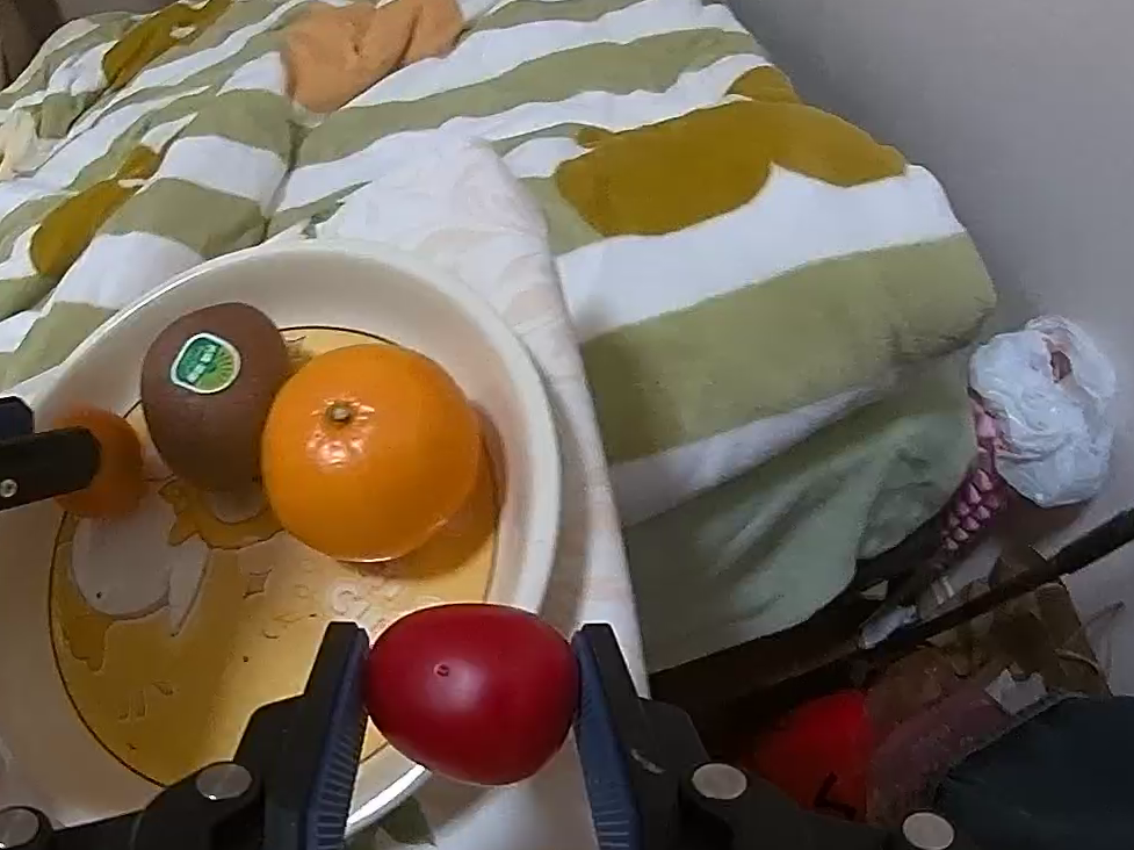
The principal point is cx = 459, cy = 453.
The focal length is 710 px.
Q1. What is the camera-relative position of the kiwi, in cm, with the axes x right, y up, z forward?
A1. (-7.3, 2.9, 20.0)

